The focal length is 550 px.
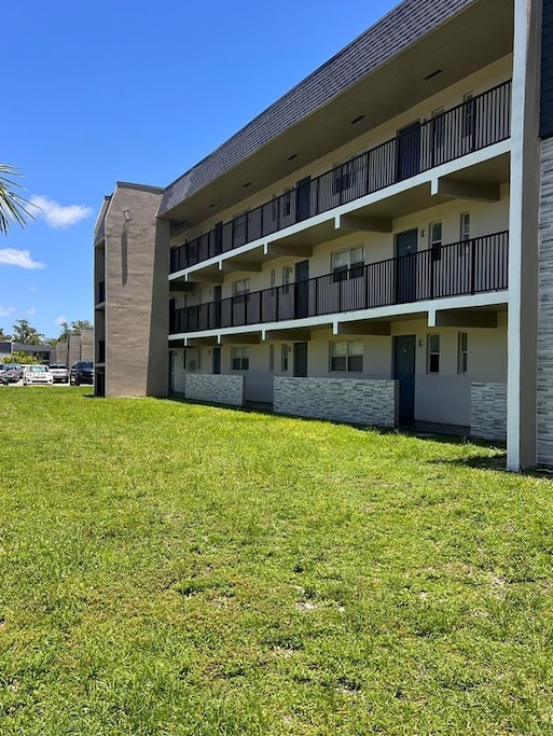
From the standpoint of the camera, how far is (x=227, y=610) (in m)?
3.92

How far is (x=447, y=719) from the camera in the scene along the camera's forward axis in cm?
279

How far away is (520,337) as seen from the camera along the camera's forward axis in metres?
9.23

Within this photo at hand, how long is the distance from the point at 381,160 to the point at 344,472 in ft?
34.6

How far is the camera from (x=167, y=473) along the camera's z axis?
837 cm

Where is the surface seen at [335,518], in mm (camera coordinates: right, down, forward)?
(636, 1633, 6006)

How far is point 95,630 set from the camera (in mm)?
3590

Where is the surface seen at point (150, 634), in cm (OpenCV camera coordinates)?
(-83, 174, 357)

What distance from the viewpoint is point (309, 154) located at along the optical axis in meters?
19.7

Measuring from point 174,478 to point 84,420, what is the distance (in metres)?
8.94

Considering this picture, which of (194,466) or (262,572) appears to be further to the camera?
(194,466)

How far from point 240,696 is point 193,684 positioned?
29 cm

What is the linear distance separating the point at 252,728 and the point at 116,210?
2756 cm

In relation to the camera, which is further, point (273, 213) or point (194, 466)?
point (273, 213)

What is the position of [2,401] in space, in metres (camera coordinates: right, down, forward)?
(-11.73, 1.43, 23.11)

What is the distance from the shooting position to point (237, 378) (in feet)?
71.8

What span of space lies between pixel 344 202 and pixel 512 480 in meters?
11.7

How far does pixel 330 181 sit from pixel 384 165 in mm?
3087

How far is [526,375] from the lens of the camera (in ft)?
30.5

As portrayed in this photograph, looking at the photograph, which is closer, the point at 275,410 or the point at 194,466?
the point at 194,466

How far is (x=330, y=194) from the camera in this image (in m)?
18.0

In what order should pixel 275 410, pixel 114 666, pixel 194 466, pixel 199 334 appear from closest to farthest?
pixel 114 666 < pixel 194 466 < pixel 275 410 < pixel 199 334

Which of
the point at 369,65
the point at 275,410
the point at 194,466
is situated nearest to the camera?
the point at 194,466
